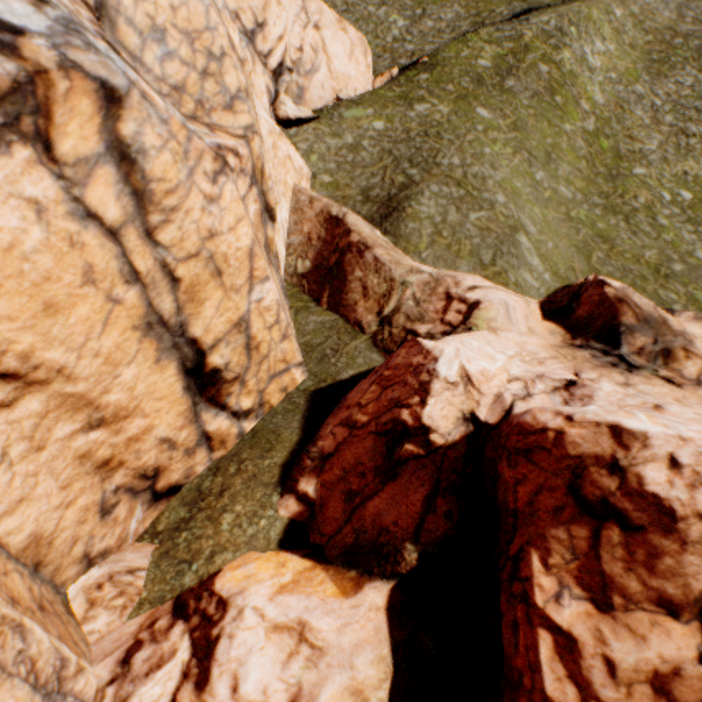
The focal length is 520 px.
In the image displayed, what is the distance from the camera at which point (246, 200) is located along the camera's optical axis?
1629 cm

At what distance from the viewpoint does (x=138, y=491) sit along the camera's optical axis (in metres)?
15.0

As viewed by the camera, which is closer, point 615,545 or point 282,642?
point 615,545

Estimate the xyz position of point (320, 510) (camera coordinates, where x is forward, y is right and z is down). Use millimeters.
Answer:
(15469, -852, 4773)

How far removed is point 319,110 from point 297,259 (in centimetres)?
1362

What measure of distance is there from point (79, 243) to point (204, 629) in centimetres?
900

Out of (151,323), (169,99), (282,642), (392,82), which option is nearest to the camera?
(282,642)

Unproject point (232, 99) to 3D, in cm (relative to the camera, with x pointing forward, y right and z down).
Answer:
(1561, -326, -704)

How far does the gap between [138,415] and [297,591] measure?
19.7ft

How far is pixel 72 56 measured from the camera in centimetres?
1050

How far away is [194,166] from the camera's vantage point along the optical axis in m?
13.3

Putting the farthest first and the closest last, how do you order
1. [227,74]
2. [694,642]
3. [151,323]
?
[227,74], [151,323], [694,642]

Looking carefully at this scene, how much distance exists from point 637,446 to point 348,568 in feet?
25.5

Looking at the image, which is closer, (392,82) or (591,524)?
(591,524)

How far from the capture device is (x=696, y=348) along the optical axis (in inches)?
720

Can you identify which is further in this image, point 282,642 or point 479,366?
point 479,366

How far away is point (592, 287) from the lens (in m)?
21.4

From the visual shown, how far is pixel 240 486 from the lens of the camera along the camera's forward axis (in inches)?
645

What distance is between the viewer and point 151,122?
11824 mm

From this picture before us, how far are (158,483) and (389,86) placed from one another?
3199cm

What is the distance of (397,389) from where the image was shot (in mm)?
15998

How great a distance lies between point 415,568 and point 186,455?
763cm

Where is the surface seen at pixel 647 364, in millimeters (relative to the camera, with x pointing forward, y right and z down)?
(18299, 10898, 532)
